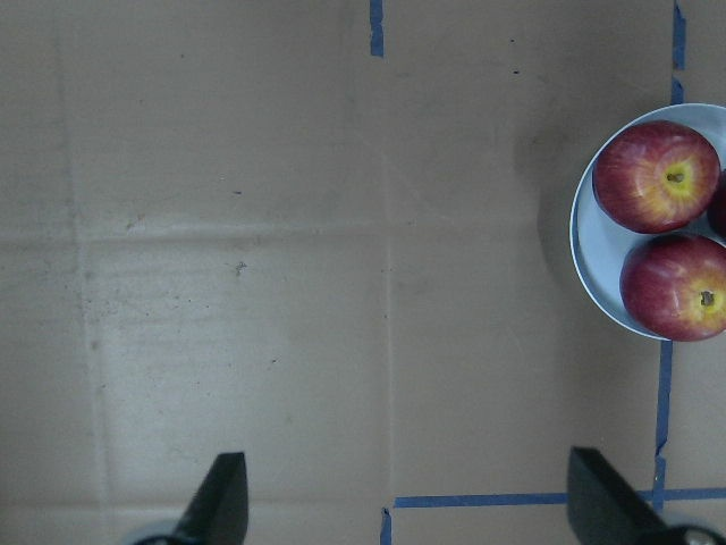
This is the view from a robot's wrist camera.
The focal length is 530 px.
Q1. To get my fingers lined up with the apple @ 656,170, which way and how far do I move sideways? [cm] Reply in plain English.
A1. The lateral move that lines the hand up with the apple @ 656,170 is 18.0 centimeters to the right.

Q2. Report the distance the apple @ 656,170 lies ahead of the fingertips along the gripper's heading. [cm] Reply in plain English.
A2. The approach-axis offset between the TCP and the apple @ 656,170 is 20.2 centimeters.

